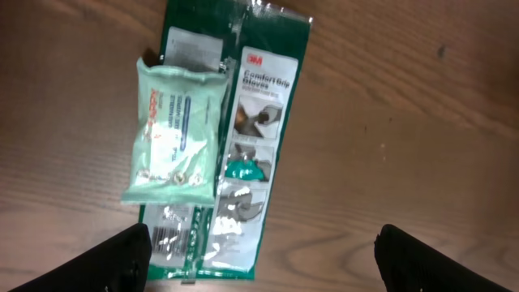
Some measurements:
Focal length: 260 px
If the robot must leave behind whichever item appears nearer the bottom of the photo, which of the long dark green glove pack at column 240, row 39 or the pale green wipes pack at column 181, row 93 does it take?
the long dark green glove pack
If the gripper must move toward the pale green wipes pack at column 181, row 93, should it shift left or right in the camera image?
left
